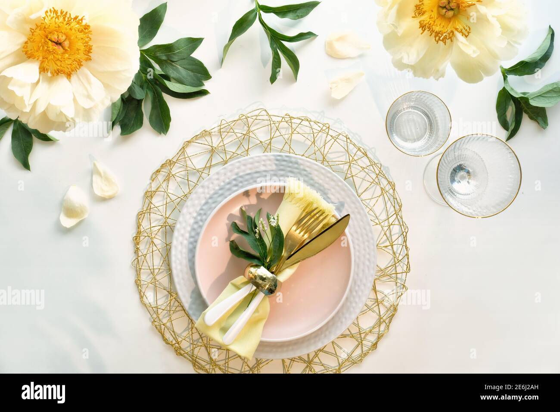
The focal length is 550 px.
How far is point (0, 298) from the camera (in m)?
0.78
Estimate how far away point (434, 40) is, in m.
0.60
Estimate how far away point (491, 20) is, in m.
0.56
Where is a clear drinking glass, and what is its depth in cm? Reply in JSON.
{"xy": [474, 175], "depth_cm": 77.2}
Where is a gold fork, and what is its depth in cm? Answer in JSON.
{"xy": [289, 249], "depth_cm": 70.8}
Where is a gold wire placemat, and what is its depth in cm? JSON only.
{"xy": [244, 145], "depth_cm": 77.4}
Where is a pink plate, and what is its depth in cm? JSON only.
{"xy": [300, 287], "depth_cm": 73.5}
